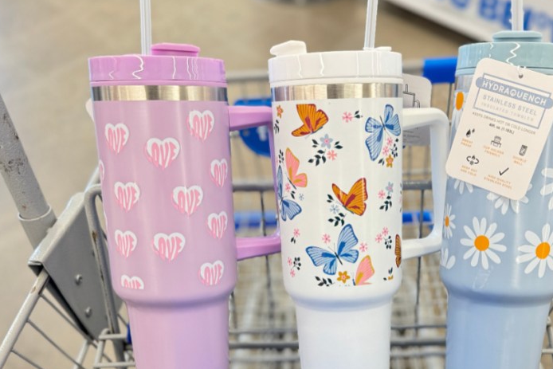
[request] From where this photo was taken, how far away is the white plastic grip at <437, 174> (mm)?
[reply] about 499 millimeters
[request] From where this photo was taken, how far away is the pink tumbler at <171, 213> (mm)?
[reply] about 448 millimeters
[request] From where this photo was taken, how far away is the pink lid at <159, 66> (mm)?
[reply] about 432 millimeters
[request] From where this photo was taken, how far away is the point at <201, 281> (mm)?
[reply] about 461 millimeters
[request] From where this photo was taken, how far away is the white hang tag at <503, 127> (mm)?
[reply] about 457 millimeters
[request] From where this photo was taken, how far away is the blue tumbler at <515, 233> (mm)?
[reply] about 458 millimeters
